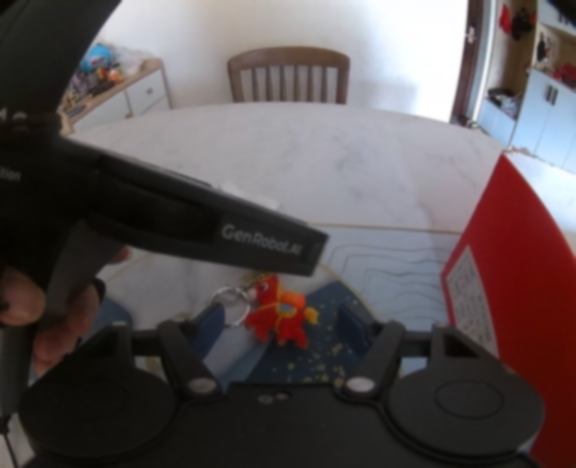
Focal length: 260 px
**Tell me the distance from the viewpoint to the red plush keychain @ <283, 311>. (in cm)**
It's 15.1 cm away.

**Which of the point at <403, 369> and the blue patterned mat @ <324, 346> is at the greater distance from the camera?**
The blue patterned mat @ <324, 346> is further away.

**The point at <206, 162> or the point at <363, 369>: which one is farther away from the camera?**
My answer is the point at <206, 162>.

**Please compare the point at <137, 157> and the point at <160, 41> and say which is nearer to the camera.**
That would be the point at <137, 157>.

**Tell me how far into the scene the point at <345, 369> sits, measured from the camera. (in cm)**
Approximately 14.1 cm.

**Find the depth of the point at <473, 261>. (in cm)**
About 13.0 cm from the camera.

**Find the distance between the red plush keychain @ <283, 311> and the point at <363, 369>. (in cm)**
9.0 cm or so.

